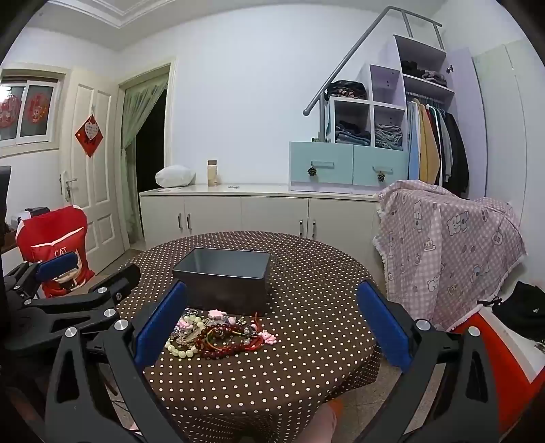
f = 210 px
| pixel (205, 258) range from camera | 34.5 cm |
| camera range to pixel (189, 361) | 19.6 cm |
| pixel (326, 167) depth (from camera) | 113.9 cm |
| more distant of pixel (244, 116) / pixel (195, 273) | pixel (244, 116) |
